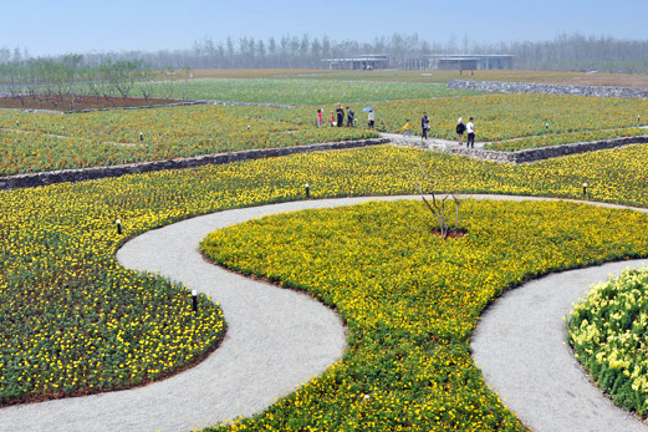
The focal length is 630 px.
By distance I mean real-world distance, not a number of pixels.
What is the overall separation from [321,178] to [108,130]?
84.4 ft

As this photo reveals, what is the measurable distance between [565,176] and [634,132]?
55.0 ft

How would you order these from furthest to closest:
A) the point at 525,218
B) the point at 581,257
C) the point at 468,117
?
1. the point at 468,117
2. the point at 525,218
3. the point at 581,257

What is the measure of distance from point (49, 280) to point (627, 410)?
45.9ft

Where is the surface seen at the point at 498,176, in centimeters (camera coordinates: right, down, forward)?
(844, -194, 3124)

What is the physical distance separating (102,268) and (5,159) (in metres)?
20.5

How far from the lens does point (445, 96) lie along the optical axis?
7961cm

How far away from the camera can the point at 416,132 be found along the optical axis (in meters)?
46.8

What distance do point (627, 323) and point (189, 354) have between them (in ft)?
31.2

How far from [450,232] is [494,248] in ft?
6.49

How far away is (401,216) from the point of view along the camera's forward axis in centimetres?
2334

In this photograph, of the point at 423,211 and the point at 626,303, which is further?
the point at 423,211

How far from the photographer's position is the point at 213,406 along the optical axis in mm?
11377

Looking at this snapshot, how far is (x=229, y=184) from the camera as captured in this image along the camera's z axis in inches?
1160

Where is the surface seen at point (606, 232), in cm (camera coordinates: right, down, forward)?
(930, 53, 2141)

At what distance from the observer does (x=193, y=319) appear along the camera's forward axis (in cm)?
1465

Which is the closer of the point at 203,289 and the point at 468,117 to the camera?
the point at 203,289

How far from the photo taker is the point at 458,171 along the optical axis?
107ft

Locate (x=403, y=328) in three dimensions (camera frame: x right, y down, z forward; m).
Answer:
(1.76, 2.48, 14.19)

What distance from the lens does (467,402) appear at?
11.3 meters

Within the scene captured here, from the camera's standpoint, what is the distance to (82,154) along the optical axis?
36139mm

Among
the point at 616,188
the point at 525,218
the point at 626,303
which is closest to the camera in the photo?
the point at 626,303

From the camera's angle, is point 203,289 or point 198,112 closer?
point 203,289
